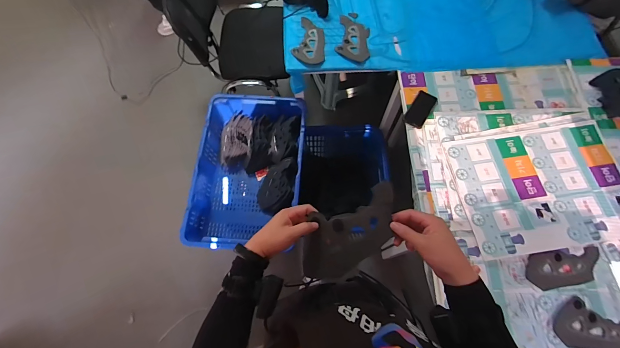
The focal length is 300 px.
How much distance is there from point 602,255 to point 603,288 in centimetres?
10.1

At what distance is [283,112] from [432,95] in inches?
24.96

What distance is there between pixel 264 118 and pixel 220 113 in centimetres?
19.9

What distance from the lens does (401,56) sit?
1.158 meters

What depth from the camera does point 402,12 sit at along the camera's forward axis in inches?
48.25

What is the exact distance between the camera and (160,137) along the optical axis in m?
1.883

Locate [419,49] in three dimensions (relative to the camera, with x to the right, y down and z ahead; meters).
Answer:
(0.427, -0.484, 1.163)

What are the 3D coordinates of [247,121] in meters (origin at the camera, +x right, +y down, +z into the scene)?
(-0.294, -0.247, 1.415)

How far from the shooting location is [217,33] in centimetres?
161.2

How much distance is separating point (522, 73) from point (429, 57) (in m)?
0.356

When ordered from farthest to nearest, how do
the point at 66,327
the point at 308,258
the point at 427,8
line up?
the point at 66,327
the point at 427,8
the point at 308,258

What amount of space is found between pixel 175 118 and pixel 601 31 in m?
2.418

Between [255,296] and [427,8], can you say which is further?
[427,8]

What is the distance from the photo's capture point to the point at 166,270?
5.920 feet

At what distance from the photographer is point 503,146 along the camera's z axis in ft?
3.408

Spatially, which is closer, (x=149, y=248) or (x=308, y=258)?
(x=308, y=258)

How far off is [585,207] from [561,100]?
443 mm

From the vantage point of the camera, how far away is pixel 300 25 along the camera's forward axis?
1212mm

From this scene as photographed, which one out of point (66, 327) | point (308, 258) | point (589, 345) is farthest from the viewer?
point (66, 327)

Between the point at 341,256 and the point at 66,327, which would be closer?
the point at 341,256

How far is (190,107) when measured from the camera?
6.085 ft

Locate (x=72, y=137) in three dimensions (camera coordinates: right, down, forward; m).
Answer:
(-1.446, -0.221, 1.818)

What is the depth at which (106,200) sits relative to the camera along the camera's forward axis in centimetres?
172.2
